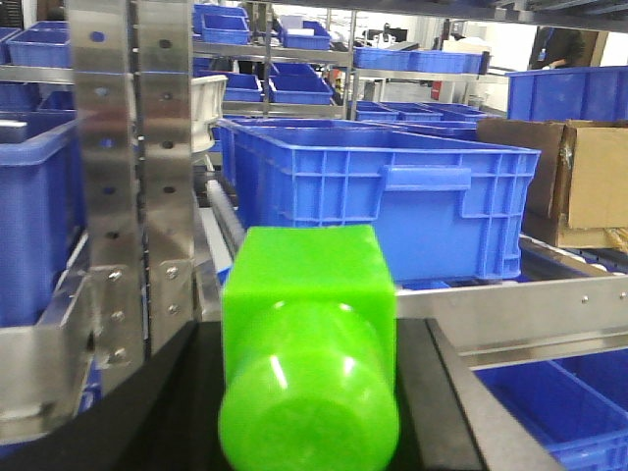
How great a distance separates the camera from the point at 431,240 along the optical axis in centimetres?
59.8

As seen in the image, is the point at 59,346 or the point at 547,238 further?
the point at 547,238

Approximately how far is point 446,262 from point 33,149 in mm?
476

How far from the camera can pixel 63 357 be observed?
44.7 centimetres

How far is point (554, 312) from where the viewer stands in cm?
59.7

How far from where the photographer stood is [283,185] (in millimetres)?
566

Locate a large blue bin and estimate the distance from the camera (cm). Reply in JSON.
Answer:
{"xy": [383, 201], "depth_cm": 56.4}

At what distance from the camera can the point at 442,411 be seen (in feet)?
0.264

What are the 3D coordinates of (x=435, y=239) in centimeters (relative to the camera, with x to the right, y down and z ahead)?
(16.6, 3.2, 60.0)

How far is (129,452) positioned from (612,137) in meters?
0.783

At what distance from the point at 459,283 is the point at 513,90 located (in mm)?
654

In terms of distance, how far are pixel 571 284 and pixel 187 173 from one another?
1.549 ft

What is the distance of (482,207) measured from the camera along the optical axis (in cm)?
61.6

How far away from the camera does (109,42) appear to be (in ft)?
1.512

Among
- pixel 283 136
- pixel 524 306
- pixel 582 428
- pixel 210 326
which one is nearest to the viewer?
pixel 210 326

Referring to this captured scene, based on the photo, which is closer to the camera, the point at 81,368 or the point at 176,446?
the point at 176,446

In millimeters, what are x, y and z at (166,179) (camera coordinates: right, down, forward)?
(-144, -37, 520)

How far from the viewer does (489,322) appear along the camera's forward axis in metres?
0.564
